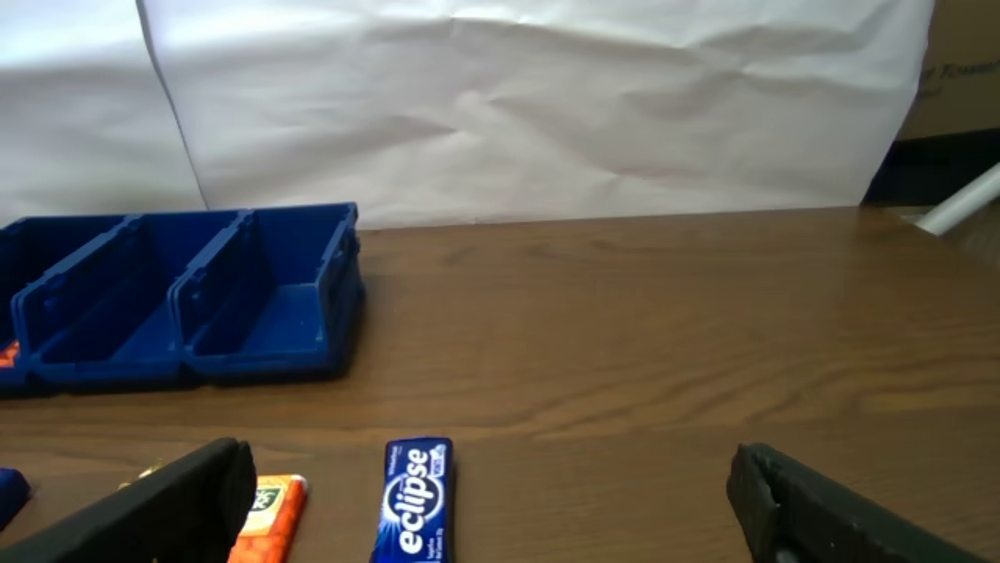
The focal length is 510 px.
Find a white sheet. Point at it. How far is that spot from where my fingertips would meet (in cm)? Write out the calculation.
Where the fingertips would meet: at (498, 443), depth ~ 9.9 cm
White sheet: at (532, 108), depth ~ 55.6 cm
Forward = object depth - fingertip depth = 55.6 - 9.9 = 45.7 cm
Right of the fingertips ~ 3.7 cm
Down from the fingertips ~ -22.4 cm
Straight-line distance = sqrt(forward**2 + right**2 + down**2) = sqrt(45.7**2 + 3.7**2 + (-22.4)**2) = 51.0 cm
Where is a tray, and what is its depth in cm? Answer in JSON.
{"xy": [338, 282], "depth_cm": 38.6}
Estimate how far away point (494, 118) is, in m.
0.557
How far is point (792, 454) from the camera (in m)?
0.311
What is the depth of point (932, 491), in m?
0.286
